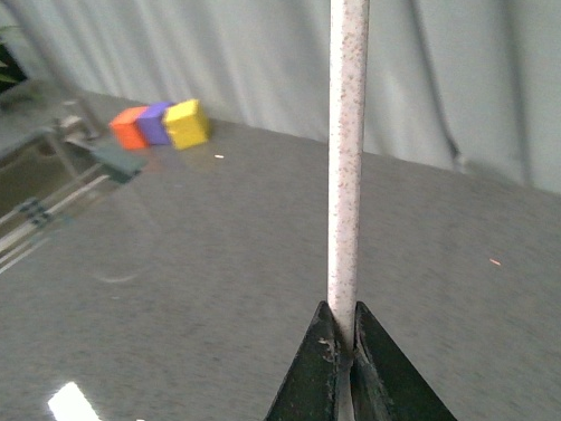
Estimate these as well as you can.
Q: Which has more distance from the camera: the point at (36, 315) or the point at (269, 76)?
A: point at (269, 76)
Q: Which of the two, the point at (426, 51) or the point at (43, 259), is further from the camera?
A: point at (43, 259)
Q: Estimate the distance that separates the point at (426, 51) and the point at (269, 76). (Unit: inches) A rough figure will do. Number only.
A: 11
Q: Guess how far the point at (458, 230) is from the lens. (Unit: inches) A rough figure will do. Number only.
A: 18
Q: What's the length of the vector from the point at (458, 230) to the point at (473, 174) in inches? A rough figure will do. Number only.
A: 4
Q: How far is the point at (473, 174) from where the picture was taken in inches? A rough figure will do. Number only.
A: 21
